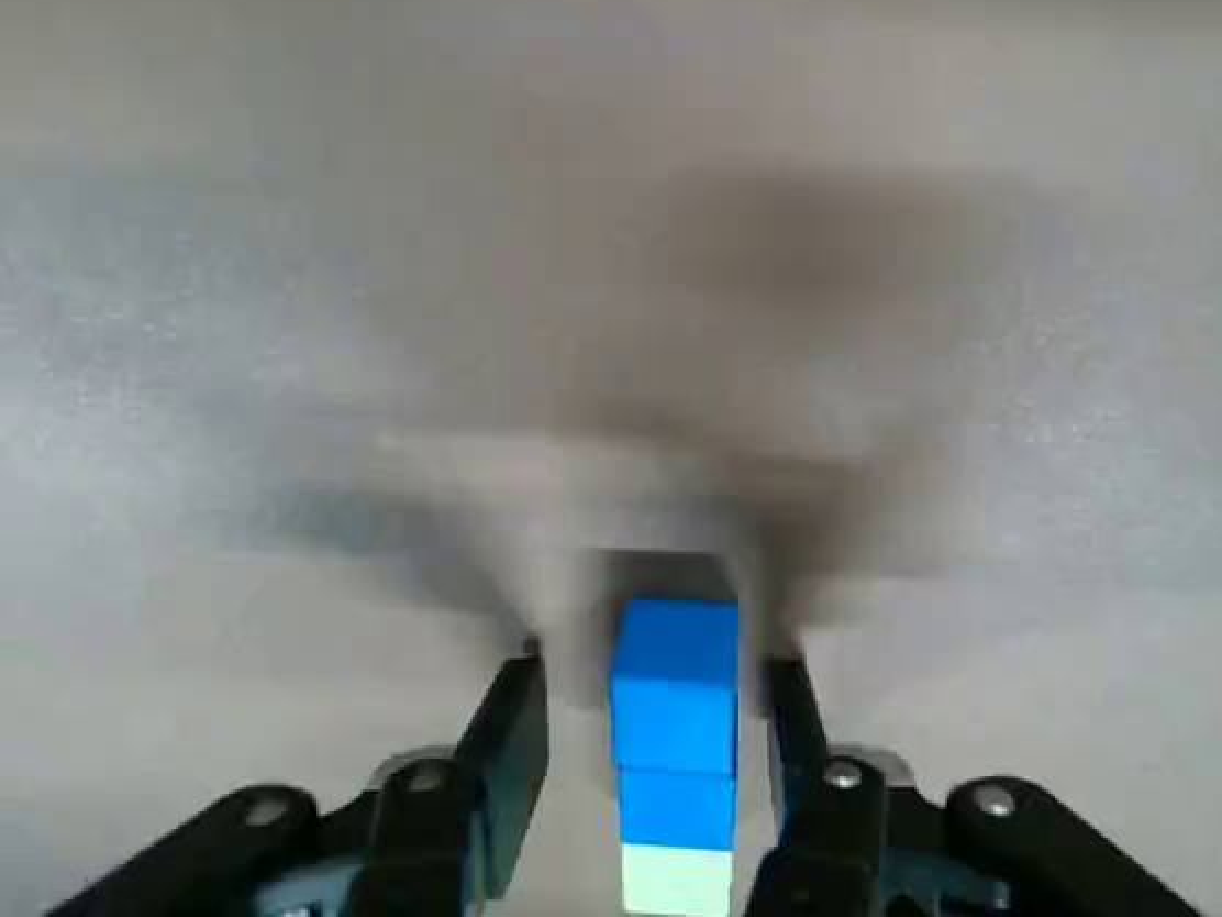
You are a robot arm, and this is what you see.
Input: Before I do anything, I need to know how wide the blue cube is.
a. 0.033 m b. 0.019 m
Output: b.
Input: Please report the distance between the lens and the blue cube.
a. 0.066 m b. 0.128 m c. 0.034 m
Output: b.
